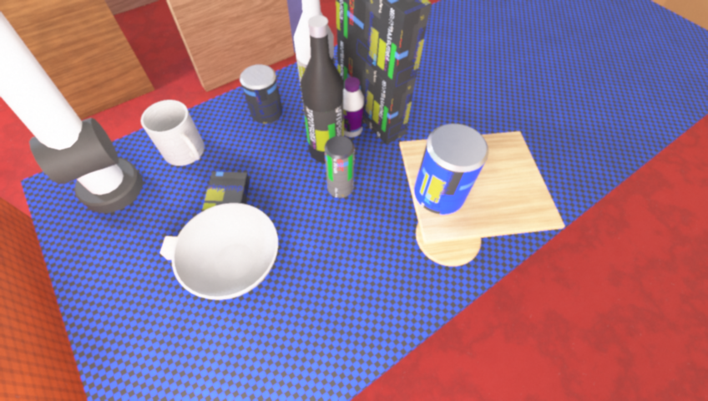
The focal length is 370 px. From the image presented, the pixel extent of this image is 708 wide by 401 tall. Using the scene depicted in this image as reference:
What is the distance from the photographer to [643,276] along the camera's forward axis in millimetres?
1544

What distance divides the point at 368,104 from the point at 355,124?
2.01 inches

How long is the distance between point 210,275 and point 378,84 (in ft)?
1.546

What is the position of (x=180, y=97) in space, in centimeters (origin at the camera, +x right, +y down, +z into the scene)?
(-94.2, -56.1, 203.3)

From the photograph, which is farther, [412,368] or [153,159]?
[412,368]

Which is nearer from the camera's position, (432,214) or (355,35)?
(432,214)

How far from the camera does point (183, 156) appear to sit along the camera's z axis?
769 millimetres

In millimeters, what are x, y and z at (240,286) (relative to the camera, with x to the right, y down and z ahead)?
(-194, 148, 641)

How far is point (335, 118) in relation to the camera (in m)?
0.694

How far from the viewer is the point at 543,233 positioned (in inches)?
28.37

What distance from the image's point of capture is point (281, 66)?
2.179m

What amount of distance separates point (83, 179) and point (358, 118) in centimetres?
52.5

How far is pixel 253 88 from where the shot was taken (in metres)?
0.761

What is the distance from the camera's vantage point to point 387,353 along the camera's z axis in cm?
60.2

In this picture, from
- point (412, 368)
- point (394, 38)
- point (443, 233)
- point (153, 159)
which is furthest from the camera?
point (412, 368)

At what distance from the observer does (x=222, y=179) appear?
736 mm

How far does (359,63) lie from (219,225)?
41.4cm
